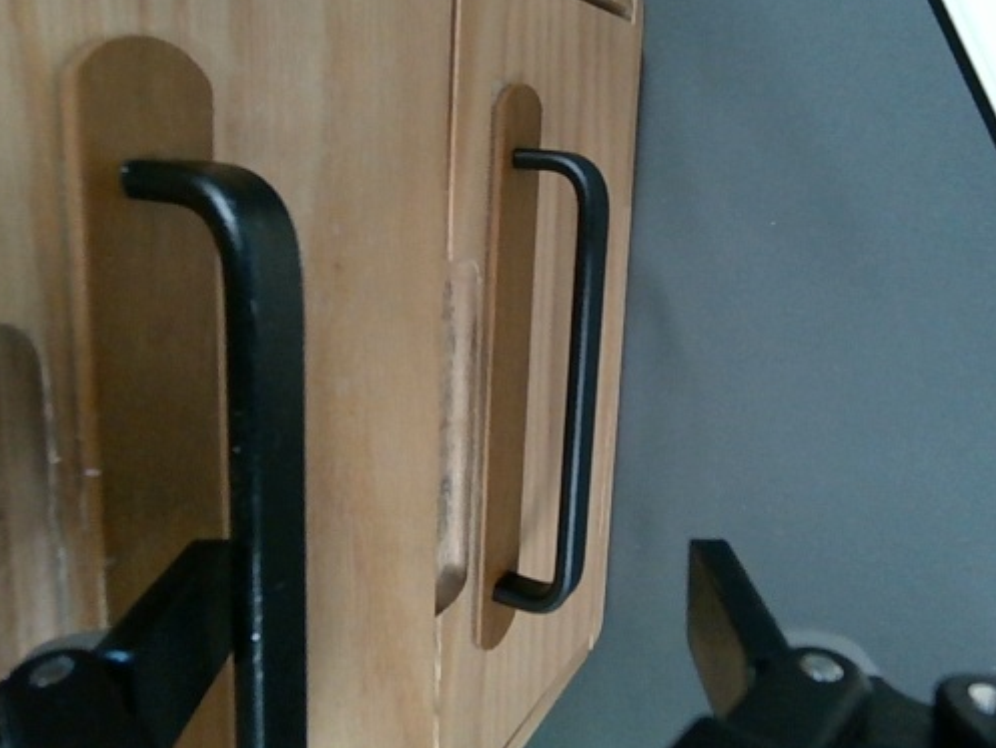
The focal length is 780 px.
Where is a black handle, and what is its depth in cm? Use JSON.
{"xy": [243, 213], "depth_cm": 12.3}
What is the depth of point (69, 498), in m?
0.132
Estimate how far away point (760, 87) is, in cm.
34.8
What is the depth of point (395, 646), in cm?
23.5
